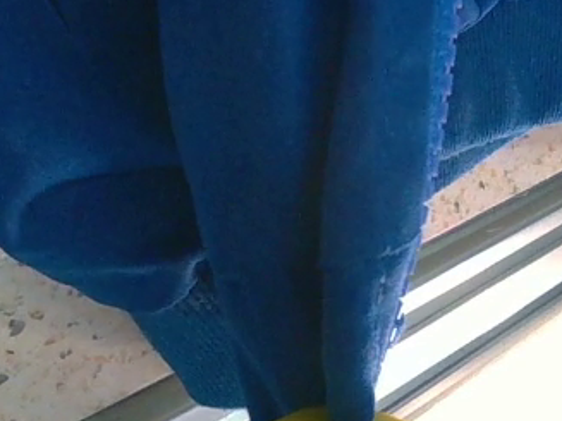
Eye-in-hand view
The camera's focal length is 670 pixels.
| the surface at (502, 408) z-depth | 29.1 centimetres. |
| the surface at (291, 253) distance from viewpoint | 9.8 centimetres. |
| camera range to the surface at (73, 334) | 16.4 centimetres. |
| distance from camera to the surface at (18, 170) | 12.3 centimetres. |
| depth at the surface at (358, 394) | 8.6 centimetres. |
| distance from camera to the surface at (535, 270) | 27.4 centimetres. |
